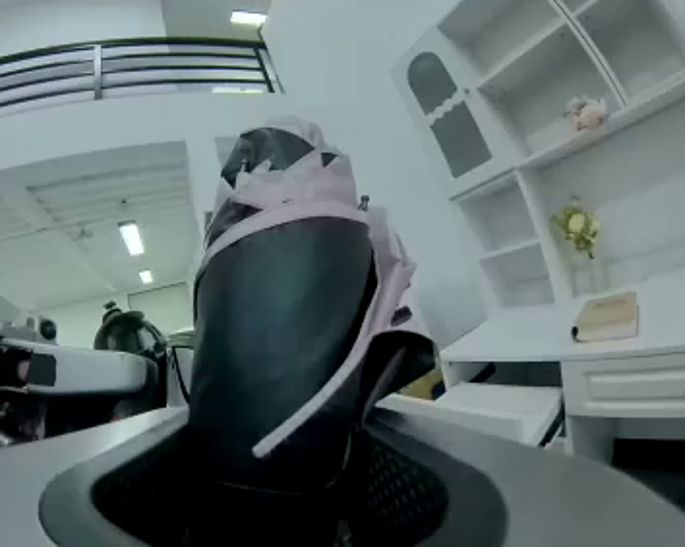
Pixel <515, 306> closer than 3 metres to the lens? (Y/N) Y
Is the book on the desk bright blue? No, it's tan.
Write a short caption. Dark folded bundle near a white desk
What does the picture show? A wide-angle view of a dark, folded item with pale pink trim held close to the camera, in a white room with a desk, shelves and a railing above.
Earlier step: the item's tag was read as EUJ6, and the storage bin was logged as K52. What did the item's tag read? The item's tag read EUJ6.
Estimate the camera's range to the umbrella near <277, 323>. Approximately 0.09 metres.
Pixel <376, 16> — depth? Looks like 1.39 metres.
